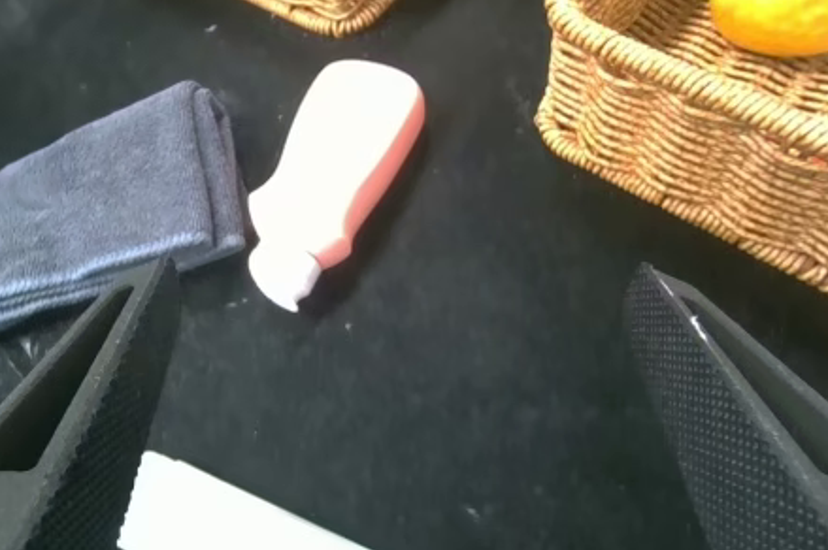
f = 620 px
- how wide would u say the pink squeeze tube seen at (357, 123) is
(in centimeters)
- 4.7 centimeters.
